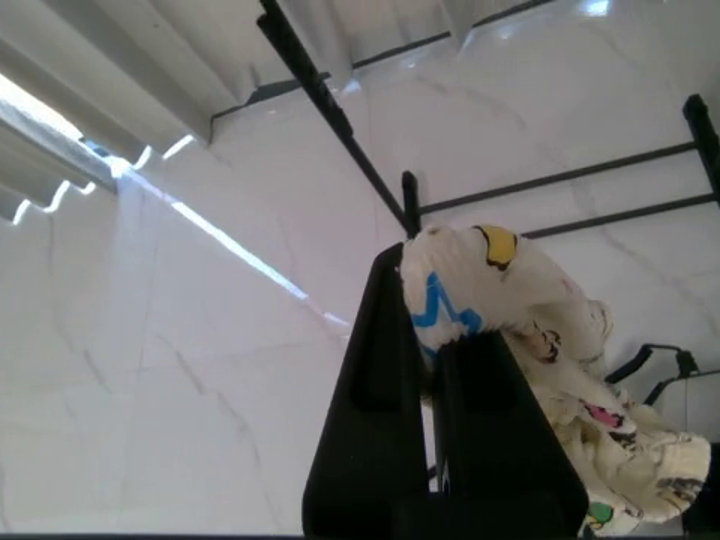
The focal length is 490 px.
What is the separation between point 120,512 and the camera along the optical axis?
1.33 m

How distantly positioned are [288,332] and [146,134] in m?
0.92

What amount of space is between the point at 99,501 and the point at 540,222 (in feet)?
4.66

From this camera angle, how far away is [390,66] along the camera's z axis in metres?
1.58

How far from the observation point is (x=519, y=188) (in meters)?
1.25

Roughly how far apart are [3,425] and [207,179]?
106.2 centimetres

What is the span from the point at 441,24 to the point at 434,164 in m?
0.48

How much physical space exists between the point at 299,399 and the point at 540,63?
115.3cm

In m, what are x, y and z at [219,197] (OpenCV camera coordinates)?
(-0.470, -0.245, 1.649)

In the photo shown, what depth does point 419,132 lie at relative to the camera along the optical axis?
1.44m

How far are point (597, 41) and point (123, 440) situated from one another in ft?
5.80

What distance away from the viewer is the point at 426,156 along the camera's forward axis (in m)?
1.40

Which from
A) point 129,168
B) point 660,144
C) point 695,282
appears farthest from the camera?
point 129,168

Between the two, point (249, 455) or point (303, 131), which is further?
point (303, 131)

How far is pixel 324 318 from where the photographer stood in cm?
132.5

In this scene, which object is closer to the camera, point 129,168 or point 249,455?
point 249,455

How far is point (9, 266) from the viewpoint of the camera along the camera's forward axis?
6.342 feet

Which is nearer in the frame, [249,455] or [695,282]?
[695,282]

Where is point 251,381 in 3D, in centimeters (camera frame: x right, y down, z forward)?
(-29.6, 30.7, 133.5)

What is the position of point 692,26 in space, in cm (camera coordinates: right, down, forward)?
(87.3, -64.1, 124.2)

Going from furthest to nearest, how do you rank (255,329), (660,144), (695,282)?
(255,329) > (660,144) > (695,282)

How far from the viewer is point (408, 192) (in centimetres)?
133.0

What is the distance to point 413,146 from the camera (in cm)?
143.5
